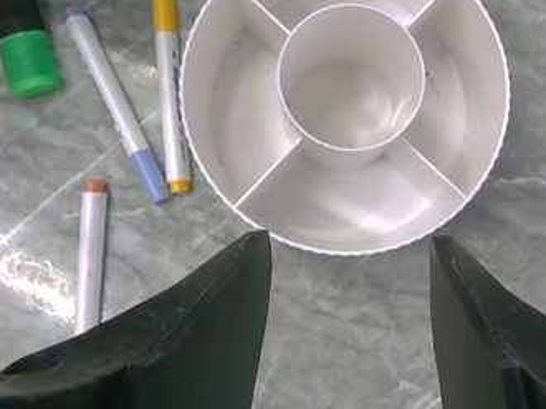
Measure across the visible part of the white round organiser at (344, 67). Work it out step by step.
True span ≈ 15.1 cm
Opposite edges: (181, 92), (508, 92)
Span in pixels = 508 - 181 = 327 px
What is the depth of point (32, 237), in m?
0.37
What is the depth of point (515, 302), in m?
0.10
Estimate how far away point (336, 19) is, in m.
0.28
